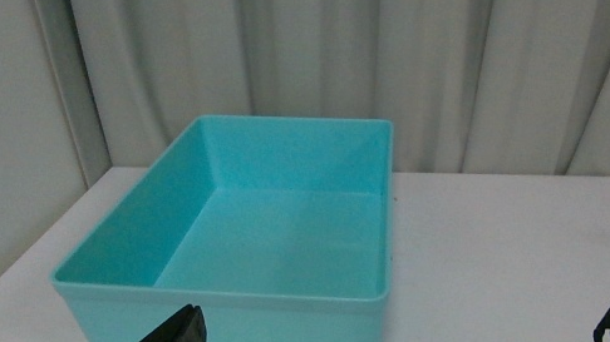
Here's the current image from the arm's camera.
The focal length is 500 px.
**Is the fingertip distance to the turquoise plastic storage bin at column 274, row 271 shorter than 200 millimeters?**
no

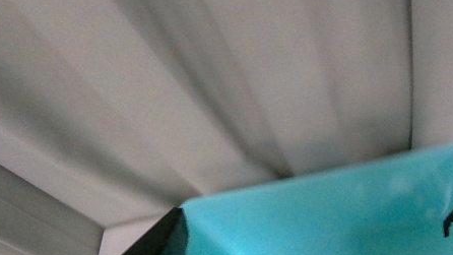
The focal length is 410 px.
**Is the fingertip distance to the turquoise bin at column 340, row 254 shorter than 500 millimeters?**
yes

